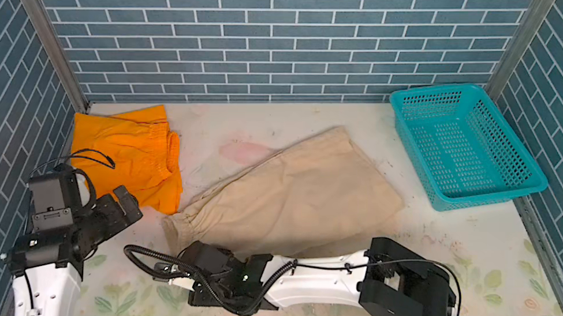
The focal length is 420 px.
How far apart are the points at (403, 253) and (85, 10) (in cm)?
93.2
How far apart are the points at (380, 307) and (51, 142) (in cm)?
97.4
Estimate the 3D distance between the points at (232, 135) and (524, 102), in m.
0.78
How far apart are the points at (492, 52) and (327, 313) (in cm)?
81.0
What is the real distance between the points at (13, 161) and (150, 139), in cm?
30.7
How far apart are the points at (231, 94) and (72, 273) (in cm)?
82.3
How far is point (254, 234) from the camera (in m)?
0.93
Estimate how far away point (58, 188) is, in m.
0.58
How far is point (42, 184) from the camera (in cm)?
58.1
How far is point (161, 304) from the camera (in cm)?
87.7
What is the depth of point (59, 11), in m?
1.06
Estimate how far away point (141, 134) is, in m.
1.10
